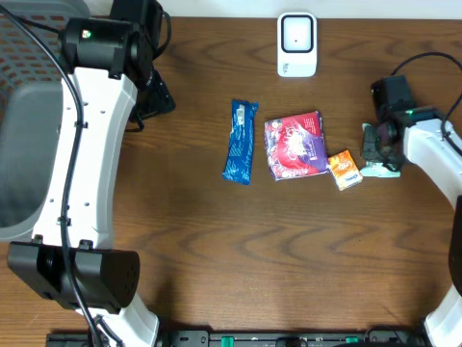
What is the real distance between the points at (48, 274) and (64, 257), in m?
0.023
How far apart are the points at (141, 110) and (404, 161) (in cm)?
48.7
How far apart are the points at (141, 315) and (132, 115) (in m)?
0.287
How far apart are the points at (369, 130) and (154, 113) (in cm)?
41.2
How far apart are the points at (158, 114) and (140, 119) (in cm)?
2.9
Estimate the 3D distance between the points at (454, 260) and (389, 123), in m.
0.237
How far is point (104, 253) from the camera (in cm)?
41.3
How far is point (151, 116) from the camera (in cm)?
64.7
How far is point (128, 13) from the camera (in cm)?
52.2
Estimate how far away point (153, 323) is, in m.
0.674
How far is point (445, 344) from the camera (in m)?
0.644
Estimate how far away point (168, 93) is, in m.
0.669
